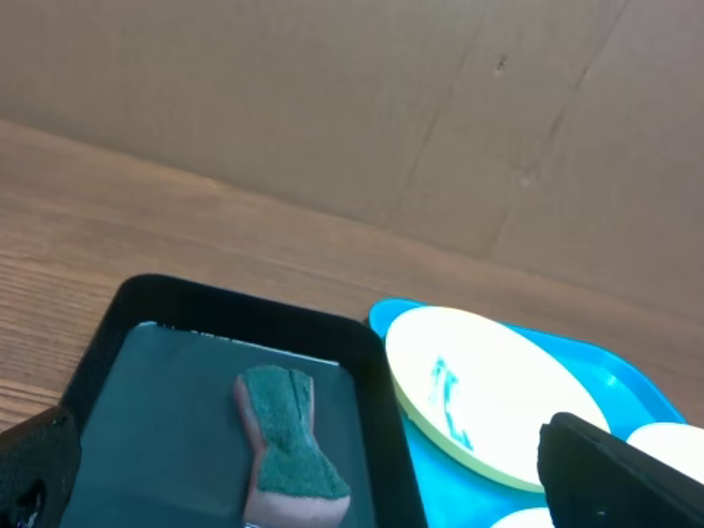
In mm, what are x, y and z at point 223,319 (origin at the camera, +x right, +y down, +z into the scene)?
(-92, 39, 333)

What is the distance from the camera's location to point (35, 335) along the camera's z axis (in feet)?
0.949

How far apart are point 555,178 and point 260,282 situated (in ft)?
1.370

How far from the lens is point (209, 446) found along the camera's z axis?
26.8 cm

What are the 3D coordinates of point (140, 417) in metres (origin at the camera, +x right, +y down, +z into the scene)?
(-0.123, 0.089, 0.266)

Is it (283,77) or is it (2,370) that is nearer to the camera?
(2,370)

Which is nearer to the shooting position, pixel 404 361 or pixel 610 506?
pixel 610 506

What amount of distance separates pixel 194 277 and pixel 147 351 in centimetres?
10.5

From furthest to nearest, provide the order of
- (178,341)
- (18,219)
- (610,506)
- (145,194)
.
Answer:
1. (145,194)
2. (18,219)
3. (178,341)
4. (610,506)

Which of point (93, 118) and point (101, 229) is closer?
point (101, 229)

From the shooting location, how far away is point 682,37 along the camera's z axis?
1.850 ft

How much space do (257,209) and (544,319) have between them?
1.188ft

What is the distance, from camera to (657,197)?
0.660 metres

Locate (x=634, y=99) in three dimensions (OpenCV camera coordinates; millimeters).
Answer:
(333, -196, 592)

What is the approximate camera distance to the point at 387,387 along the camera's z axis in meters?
0.315

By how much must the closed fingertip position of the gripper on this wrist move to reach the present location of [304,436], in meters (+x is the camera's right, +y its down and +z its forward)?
(-0.019, 0.065, 0.177)

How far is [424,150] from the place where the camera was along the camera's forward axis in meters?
0.601

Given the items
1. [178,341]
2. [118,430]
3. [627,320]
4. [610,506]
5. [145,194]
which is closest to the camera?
[610,506]

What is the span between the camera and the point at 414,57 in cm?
54.7

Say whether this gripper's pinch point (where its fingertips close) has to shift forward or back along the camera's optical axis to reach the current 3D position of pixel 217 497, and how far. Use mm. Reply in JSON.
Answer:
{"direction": "forward", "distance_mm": 150}

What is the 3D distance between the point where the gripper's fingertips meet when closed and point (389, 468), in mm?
203

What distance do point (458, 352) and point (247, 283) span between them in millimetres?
199

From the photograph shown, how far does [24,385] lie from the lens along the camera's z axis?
10.16 inches

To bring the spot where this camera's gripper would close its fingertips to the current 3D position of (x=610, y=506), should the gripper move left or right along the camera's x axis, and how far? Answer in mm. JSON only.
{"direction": "right", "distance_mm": 50}

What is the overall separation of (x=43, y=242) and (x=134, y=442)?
0.211 metres

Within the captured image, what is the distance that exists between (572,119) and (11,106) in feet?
2.211

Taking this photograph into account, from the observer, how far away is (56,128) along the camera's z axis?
1.791 ft
